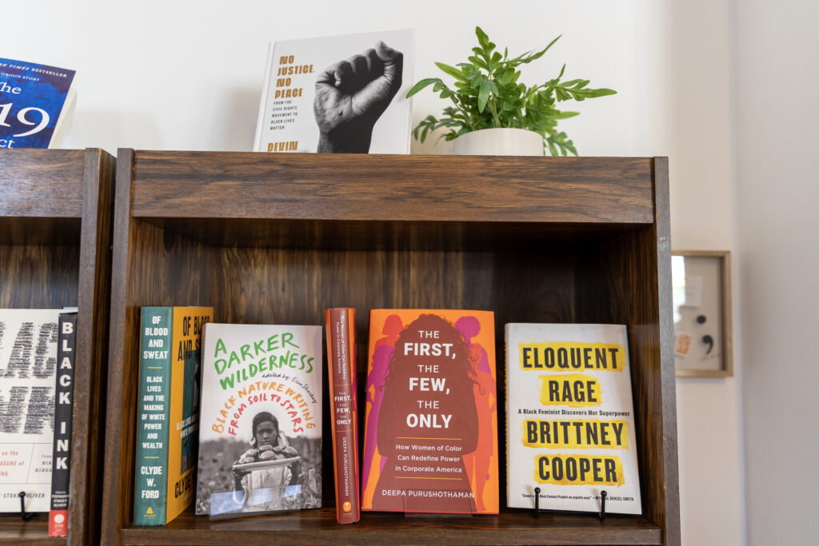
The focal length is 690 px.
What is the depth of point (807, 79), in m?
0.87
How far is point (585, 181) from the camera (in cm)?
74.7
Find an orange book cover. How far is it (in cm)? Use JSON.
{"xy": [344, 411], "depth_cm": 77.1}
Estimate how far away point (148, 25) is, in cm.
100.8
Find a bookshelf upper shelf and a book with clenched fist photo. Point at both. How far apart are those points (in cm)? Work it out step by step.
Bookshelf upper shelf: pixel (394, 186), depth ≈ 74.9 cm
Book with clenched fist photo: pixel (337, 94), depth ≈ 89.7 cm
Difference across the image ≈ 15.8 cm
Depth difference = 89.7 - 74.9 = 14.8 cm
Distance = sqrt(difference across the image^2 + depth difference^2) = sqrt(15.8^2 + 14.8^2) = 21.6 cm
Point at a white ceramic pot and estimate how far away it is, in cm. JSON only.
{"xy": [500, 142], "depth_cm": 82.5}
